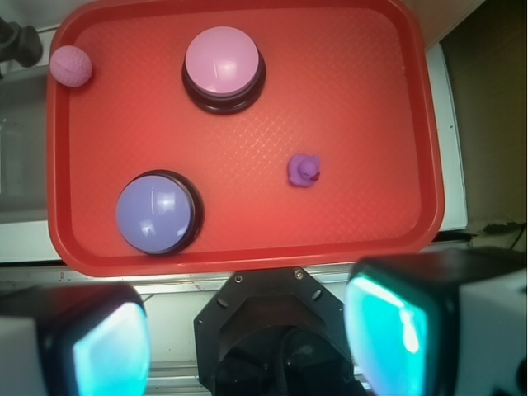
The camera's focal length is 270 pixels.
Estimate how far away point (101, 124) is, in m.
0.282
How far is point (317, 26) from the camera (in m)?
0.292
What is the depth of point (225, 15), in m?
0.290
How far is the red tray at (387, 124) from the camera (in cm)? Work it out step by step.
True size ≈ 40.7 cm
Opposite edges: (47, 140), (435, 126)
Apparent size = √((435 − 47)² + (140 − 126)²) = 388 px
Distance from the camera = focal length × true size ÷ apparent size = 270 × 40.7 ÷ 388 = 28.3 cm
